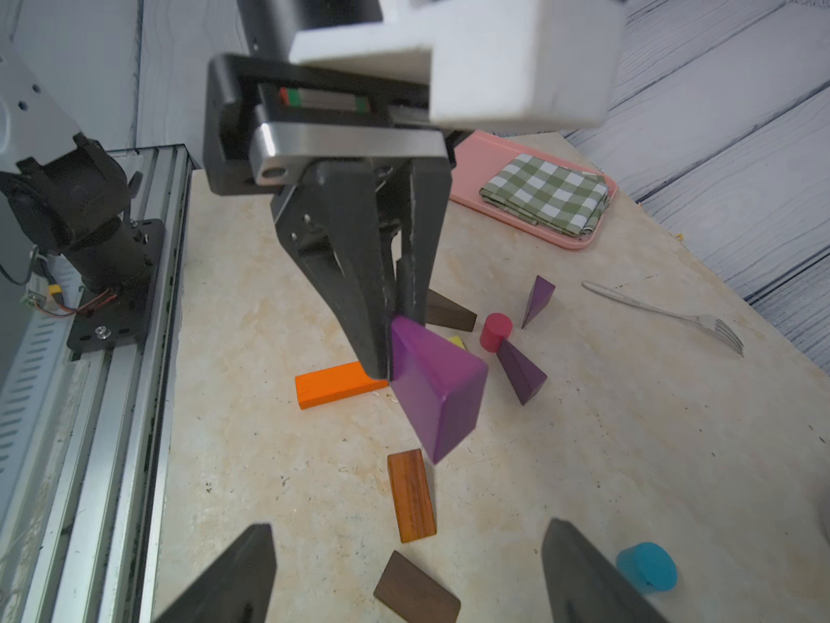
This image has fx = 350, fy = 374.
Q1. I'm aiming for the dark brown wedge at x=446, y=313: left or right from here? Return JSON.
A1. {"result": "right"}

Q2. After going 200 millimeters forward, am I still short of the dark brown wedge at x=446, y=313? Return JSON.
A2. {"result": true}

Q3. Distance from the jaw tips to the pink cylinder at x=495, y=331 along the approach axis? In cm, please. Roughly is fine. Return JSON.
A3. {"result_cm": 27}

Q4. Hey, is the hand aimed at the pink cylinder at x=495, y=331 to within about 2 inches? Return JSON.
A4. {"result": false}

